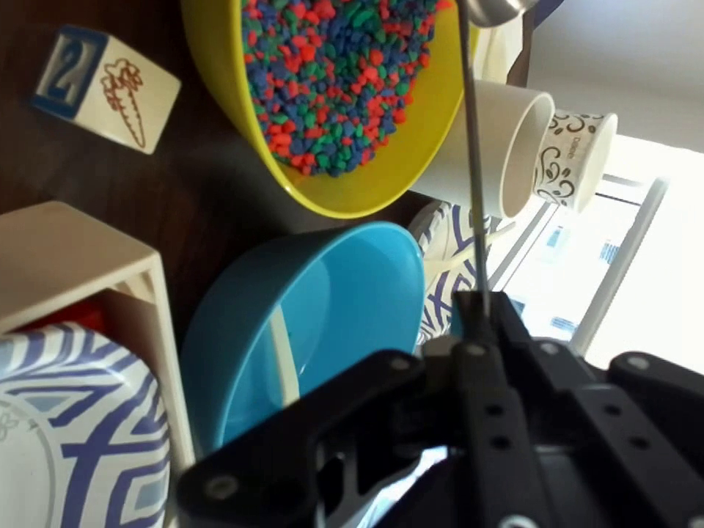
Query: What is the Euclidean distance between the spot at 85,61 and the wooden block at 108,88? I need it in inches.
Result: ~0.4 in
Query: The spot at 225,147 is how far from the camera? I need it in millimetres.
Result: Maybe 263 mm.
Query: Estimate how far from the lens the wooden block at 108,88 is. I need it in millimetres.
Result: 178 mm from the camera.
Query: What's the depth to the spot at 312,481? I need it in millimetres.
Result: Close to 89 mm.
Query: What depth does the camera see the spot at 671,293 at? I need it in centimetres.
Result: Estimated at 113.8 cm.
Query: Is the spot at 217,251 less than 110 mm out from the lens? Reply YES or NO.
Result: NO
